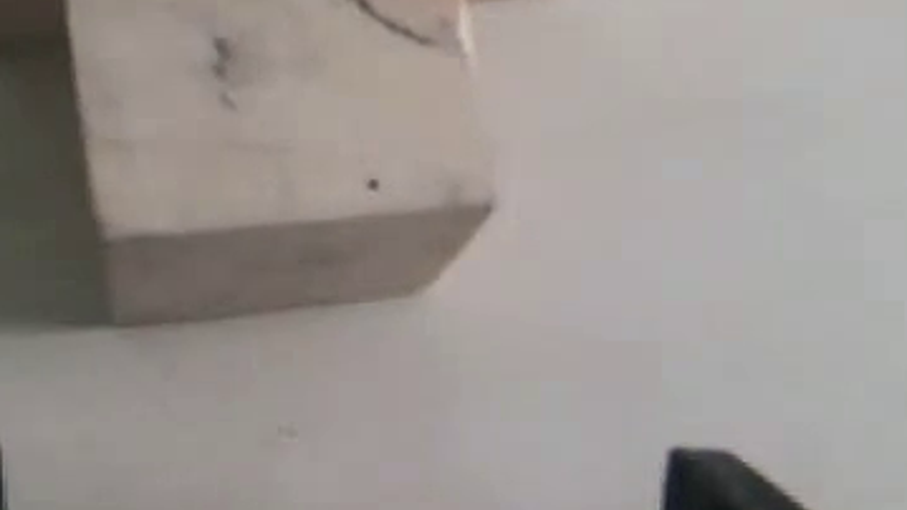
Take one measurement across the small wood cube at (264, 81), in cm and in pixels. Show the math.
Physical size ≈ 3.8 cm
Opposite edges: (81, 106), (470, 55)
Size in pixels = sqrt((470 - 81)^2 + (106 - 55)^2) = 392 px
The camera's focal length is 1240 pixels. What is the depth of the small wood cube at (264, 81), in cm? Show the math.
Distance from the camera = focal length * physical size / size in pixels = 1240 * 3.8 / 392 = 12.0 cm
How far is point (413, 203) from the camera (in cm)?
11.9
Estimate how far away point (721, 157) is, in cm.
16.8
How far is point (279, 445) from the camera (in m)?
0.149
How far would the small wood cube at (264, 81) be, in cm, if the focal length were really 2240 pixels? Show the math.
Distance from the camera = focal length * physical size / size in pixels = 2240 * 3.8 / 392 = 21.7 cm
